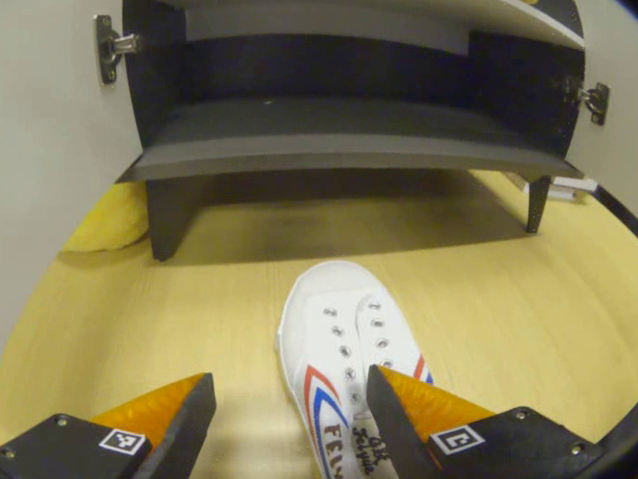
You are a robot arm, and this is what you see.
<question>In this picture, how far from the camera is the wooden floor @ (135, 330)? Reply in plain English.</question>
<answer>Approximately 18.6 cm.</answer>
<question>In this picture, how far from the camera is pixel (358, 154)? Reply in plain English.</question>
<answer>Approximately 18.4 cm.</answer>
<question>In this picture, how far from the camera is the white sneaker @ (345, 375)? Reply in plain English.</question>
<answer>Approximately 13.7 cm.</answer>
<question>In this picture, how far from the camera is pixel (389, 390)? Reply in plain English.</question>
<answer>Approximately 11.2 cm.</answer>
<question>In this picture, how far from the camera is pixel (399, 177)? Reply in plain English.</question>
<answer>Approximately 37.1 cm.</answer>
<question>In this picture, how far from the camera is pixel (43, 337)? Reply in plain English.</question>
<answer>Approximately 15.8 cm.</answer>
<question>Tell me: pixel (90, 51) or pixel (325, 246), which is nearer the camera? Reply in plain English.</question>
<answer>Pixel (90, 51) is nearer the lens.</answer>
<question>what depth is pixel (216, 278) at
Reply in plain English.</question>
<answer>About 23.4 cm from the camera.</answer>
